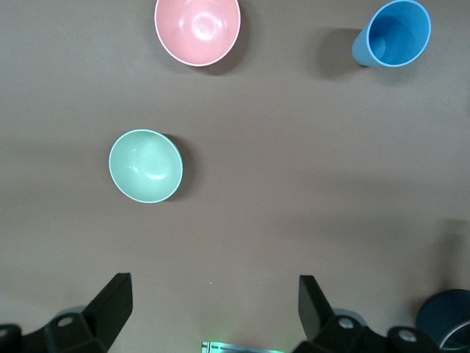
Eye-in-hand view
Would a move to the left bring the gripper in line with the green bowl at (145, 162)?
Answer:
Yep
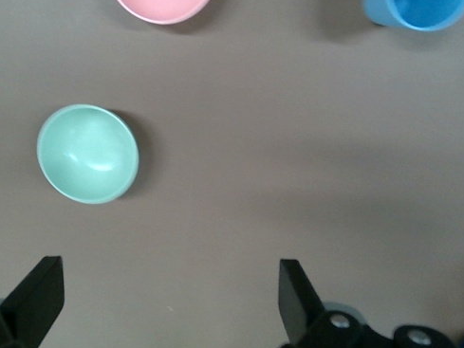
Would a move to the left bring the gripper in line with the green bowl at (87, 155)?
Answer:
Yep
